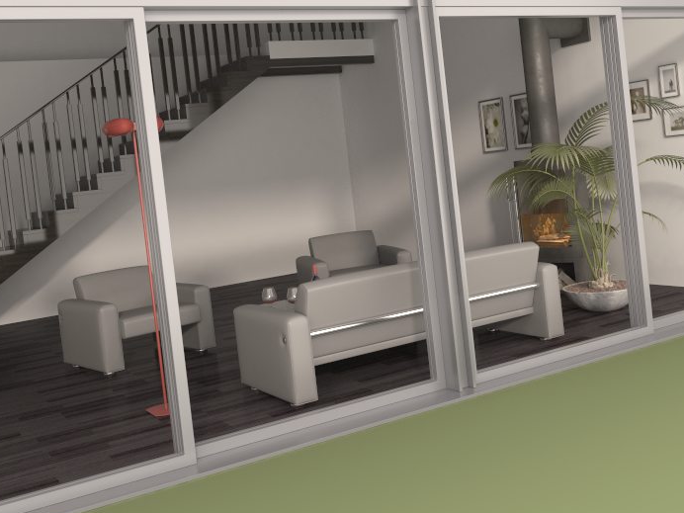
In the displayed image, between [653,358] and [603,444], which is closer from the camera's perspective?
[603,444]

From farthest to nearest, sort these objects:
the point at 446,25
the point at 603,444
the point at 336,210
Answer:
the point at 336,210 > the point at 446,25 > the point at 603,444

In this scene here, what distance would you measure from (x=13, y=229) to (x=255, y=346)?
4.89 metres

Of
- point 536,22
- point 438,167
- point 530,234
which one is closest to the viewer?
point 438,167

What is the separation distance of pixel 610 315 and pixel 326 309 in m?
2.61

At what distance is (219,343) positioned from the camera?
24.6ft

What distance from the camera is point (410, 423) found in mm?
4617

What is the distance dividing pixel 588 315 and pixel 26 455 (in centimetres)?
413

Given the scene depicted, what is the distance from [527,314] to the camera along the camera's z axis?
620cm

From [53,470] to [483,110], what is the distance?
6.40 meters

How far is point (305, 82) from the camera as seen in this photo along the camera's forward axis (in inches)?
473

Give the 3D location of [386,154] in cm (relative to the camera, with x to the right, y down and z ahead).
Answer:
(59, -134, 1145)

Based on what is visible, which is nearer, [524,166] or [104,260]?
[524,166]

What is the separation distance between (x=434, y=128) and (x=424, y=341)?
2.15 m

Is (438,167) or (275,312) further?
(275,312)

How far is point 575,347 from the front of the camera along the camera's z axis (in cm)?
551

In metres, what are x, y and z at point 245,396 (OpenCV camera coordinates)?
(-0.60, 0.87, 5.60)

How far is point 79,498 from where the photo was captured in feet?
13.3

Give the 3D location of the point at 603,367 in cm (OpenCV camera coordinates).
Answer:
(157, 66, 525)

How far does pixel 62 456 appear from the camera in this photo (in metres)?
4.82

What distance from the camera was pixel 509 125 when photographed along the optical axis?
30.3ft

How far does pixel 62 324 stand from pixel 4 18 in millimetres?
3793

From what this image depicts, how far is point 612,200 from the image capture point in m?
8.12
